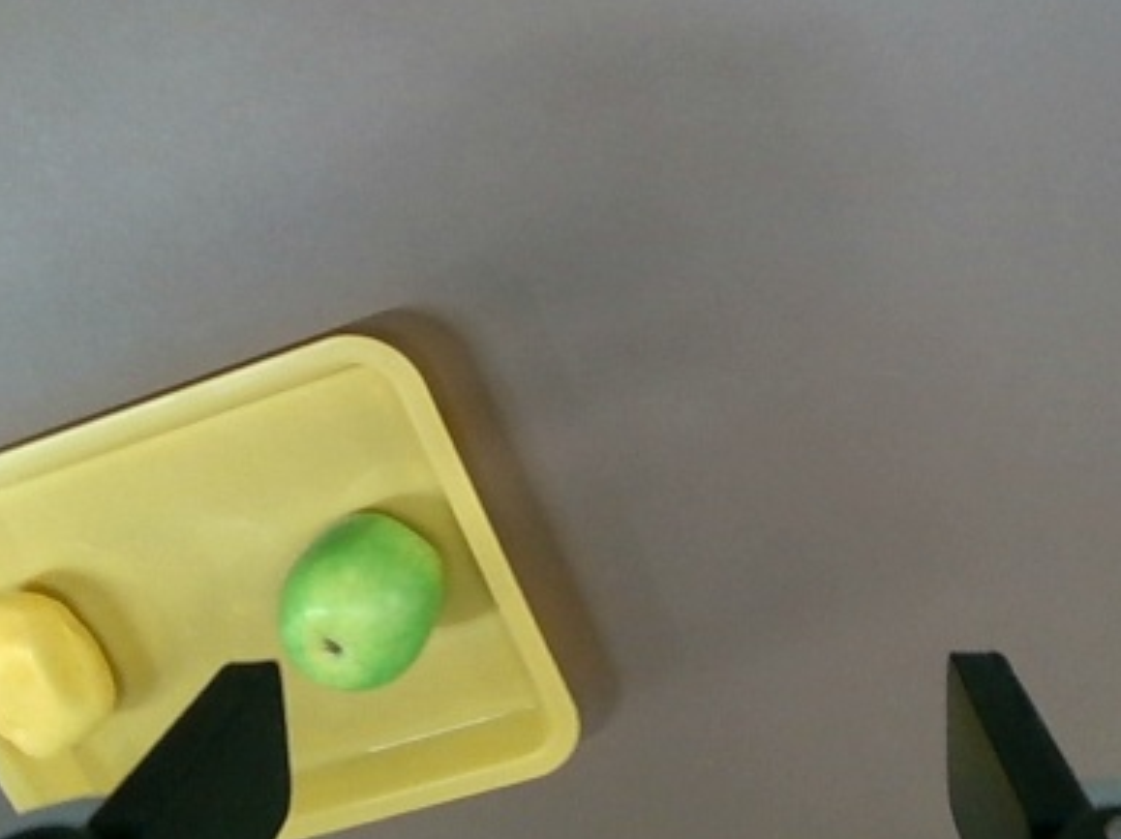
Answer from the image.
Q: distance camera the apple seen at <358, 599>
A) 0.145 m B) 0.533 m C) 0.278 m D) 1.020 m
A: B
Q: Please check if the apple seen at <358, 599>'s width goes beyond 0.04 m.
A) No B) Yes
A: B
